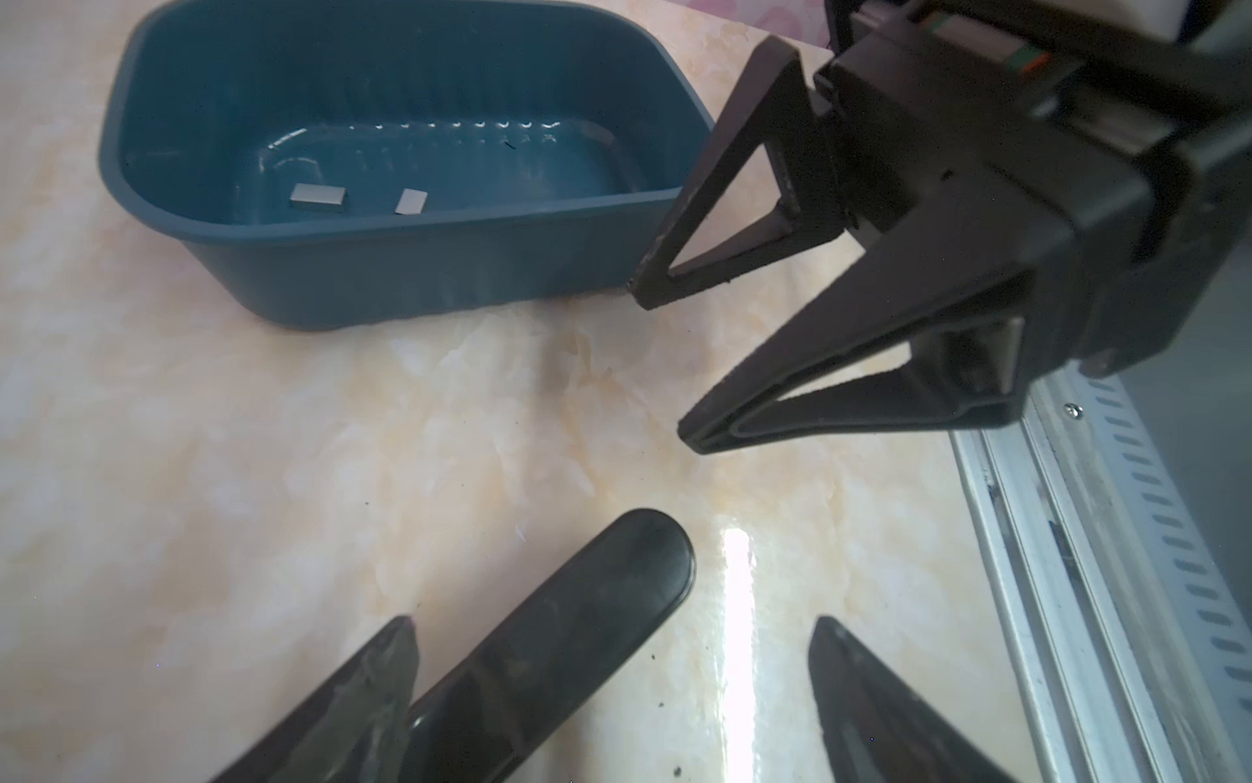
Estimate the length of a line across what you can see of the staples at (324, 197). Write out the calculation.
Real size ≈ 2.7 cm
Edges: (290, 194), (344, 200)
Size in the image = √((344 − 290)² + (200 − 194)²) = 54 px
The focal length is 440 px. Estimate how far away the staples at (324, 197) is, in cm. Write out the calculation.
Depth = focal length × real size ÷ size in the image = 440 × 2.7 ÷ 54 = 22.0 cm
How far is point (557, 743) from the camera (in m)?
0.146
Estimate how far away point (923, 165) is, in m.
0.092
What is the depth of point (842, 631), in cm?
8.4
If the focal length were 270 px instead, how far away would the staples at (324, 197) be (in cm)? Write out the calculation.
Depth = focal length × real size ÷ size in the image = 270 × 2.7 ÷ 54 = 13.5 cm
